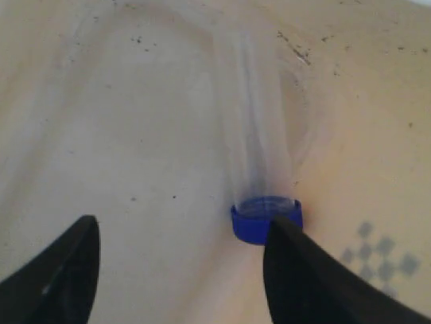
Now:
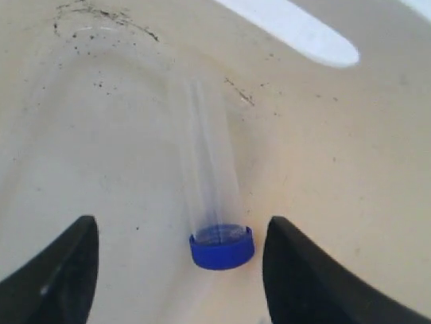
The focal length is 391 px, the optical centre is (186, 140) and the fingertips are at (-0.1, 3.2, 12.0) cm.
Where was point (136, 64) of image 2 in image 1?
[179, 16]
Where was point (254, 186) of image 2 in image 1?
[305, 155]
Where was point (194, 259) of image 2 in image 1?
[235, 232]
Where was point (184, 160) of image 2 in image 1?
[229, 125]
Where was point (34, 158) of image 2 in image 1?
[66, 120]
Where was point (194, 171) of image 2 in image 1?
[239, 137]
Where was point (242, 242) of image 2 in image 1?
[290, 216]
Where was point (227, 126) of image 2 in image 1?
[278, 87]
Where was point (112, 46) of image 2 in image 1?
out of view
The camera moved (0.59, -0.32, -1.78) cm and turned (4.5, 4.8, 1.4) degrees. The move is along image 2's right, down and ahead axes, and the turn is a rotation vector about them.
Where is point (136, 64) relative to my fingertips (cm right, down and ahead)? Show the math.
In image 1: (179, 16)
Lens distortion: small, but the shift is too small to rely on once the turn is undone
Estimated depth ≈ 21.2 cm
Right of the camera = (x - centre x) × depth / focal length = (136 - 186) × 21.2 / 391 = -2.7 cm
Down from the camera = (y - centre y) × depth / focal length = (64 - 140) × 21.2 / 391 = -4.1 cm
From the fingertips = (right, down, depth) - fingertips = (-2.7, -4.1, 21.2) - (-0.1, 3.2, 12.0) = (-2.6, -7.3, 9.2) cm
Between the fingers? no
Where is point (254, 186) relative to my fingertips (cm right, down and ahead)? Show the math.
In image 1: (305, 155)
Lens distortion: small
Without the rotation = (305, 155) rotated by (-4.5, -4.8, -1.4) degrees = (271, 183)
Disparity in x = 271 - 254 = 17 px
Pixels from centre = 271 - 186 = 85 px
Depth = (focal length × move right - pixels from centre × move ahead) / disparity = (391 × 0.59 - 85 × (-1.78)) / 17 = (230.69 - (-151.3)) / 17 = 381.99 / 17 = 22.5 cm
Right of the camera = (x - centre x) × depth / focal length = (254 - 186) × 22.5 / 391 = 3.9 cm
Down from the camera = (y - centre y) × depth / focal length = (186 - 140) × 22.5 / 391 = 2.6 cm
From the fingertips = (right, down, depth) - fingertips = (3.9, 2.6, 22.5) - (-0.1, 3.2, 12.0) = (4.0, -0.6, 10.5) cm
Between the fingers? no
